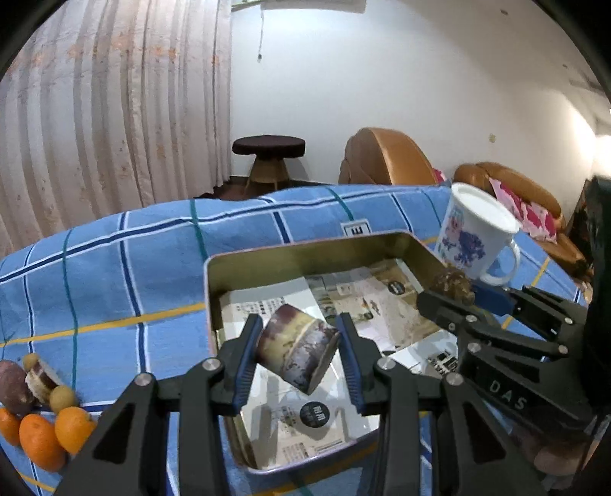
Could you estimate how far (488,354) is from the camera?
0.222 feet

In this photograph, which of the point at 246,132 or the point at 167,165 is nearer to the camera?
the point at 167,165

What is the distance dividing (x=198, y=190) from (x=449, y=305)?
2.023 m

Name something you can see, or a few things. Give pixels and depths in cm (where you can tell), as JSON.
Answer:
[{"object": "metal tin", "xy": [214, 282]}, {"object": "blue checked tabletop", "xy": [115, 290], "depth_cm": 16.3}]

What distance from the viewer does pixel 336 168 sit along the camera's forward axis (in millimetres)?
2288

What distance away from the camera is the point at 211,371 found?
7.0cm

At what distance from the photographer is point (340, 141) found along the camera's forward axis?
209.9cm

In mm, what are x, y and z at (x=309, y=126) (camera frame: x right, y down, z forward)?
(112, -1325, 2028)

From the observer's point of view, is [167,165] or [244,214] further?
[167,165]

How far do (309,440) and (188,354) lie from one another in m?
0.107

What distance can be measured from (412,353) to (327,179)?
95.01 inches

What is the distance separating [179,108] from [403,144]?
1.494 m

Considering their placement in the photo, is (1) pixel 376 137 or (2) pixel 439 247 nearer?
(2) pixel 439 247

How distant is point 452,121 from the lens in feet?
5.685

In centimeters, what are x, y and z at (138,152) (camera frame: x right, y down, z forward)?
(-86.5, -59.0, 94.5)

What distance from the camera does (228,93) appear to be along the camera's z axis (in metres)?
1.732

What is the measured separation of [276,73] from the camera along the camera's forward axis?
5.546ft

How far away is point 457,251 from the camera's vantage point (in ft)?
0.728
